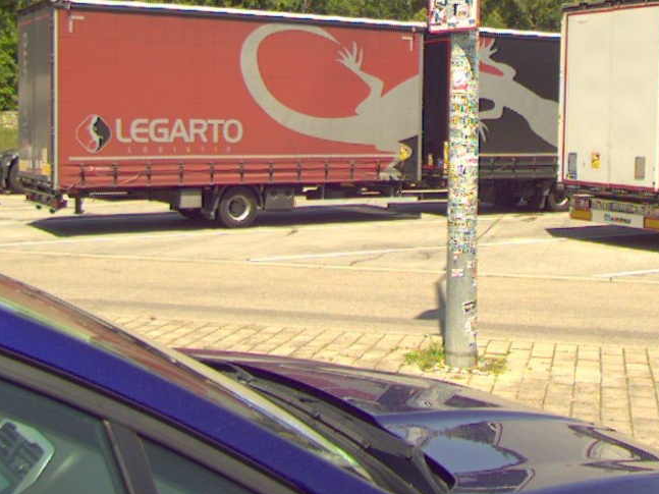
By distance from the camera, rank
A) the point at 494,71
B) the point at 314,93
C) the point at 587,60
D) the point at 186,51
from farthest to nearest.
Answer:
the point at 494,71, the point at 314,93, the point at 186,51, the point at 587,60

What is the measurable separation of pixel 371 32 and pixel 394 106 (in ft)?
5.28

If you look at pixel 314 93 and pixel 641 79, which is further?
pixel 314 93

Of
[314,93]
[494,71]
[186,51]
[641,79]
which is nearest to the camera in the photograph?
[641,79]

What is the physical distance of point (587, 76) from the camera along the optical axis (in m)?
17.1

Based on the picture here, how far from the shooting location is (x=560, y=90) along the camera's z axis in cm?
1757

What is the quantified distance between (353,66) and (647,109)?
6357 mm

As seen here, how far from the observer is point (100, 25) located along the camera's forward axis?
685 inches

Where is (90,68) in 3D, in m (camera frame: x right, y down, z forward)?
(-4.21, -3.02, 17.46)

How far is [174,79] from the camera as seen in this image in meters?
18.2

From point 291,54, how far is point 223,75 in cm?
151

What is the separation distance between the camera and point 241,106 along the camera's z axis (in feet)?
62.2

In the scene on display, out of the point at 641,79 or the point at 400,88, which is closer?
the point at 641,79

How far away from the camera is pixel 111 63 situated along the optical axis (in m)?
17.6

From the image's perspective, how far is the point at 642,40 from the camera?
15.9 meters

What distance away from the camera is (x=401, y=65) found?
67.9ft

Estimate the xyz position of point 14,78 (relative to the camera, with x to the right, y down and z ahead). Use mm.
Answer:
(-6089, -3118, 19187)

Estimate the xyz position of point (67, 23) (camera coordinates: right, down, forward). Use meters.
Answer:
(-4.52, -3.70, 17.05)

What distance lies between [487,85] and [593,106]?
5096mm

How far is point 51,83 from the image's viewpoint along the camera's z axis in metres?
17.1

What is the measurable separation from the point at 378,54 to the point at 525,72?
13.0 feet

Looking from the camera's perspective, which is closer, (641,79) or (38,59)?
(641,79)

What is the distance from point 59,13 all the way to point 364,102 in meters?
6.37
